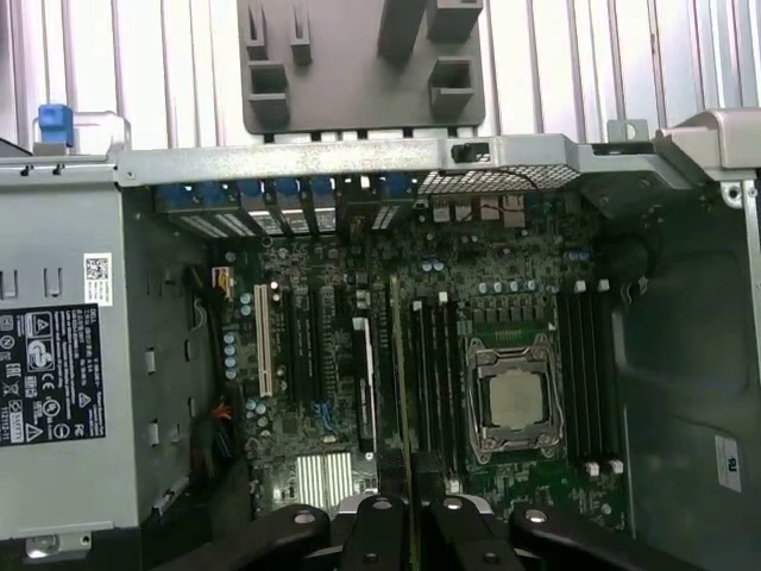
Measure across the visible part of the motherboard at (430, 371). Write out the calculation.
Real span ≈ 30.9 cm
Edges: (237, 385), (612, 359)
Span in pixels = √((612 − 237)² + (385 − 359)²) = 376 px
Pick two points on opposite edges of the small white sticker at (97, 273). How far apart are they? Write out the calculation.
Real span ≈ 2.5 cm
Edges: (97, 254), (99, 305)
Span in pixels = √((99 − 97)² + (305 − 254)²) = 51 px
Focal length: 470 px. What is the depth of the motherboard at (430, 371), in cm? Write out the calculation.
Distance from the camera = focal length × real span / span in pixels = 470 × 30.9 / 376 = 38.6 cm
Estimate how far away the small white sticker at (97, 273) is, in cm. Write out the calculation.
Distance from the camera = focal length × real span / span in pixels = 470 × 2.5 / 51 = 23.0 cm
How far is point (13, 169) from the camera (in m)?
0.219
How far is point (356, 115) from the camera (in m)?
0.401
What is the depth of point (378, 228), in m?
0.372
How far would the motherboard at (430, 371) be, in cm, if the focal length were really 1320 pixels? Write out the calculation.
Distance from the camera = focal length × real span / span in pixels = 1320 × 30.9 / 376 = 108.5 cm
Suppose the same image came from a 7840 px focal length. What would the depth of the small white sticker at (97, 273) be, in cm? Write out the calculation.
Distance from the camera = focal length × real span / span in pixels = 7840 × 2.5 / 51 = 384.3 cm
